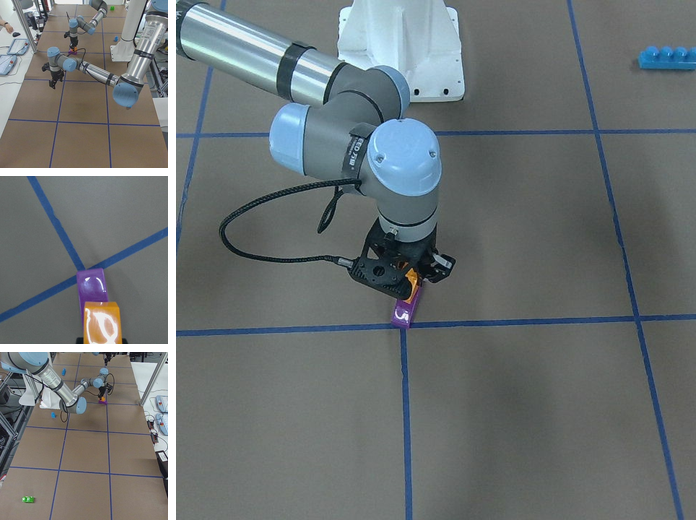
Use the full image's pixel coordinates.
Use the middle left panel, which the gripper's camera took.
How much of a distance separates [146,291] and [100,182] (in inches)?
5.78

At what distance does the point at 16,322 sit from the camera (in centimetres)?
20.8

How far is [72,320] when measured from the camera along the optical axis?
8.01 inches

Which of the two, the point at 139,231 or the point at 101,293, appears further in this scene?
the point at 139,231

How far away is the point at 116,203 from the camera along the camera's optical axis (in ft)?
0.66

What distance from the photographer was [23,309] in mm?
208

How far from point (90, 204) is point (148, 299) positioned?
0.14m

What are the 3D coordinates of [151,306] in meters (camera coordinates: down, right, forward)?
(0.058, 0.083, 0.198)

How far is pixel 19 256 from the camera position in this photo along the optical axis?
0.21 metres

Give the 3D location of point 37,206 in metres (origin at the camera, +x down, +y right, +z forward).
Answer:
(-0.068, -0.059, 0.206)

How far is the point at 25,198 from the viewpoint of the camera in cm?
20.7

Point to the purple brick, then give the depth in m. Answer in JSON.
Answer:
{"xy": [91, 286], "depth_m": 0.176}

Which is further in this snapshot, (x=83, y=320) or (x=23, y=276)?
(x=23, y=276)

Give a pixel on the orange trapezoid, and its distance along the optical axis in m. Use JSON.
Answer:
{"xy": [102, 323], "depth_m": 0.139}

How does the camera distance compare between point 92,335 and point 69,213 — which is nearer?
point 92,335

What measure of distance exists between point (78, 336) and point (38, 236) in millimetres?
135

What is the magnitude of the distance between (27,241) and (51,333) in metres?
0.12

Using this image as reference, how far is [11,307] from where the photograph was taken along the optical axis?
0.684 feet

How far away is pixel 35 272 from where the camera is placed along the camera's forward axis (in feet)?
0.68
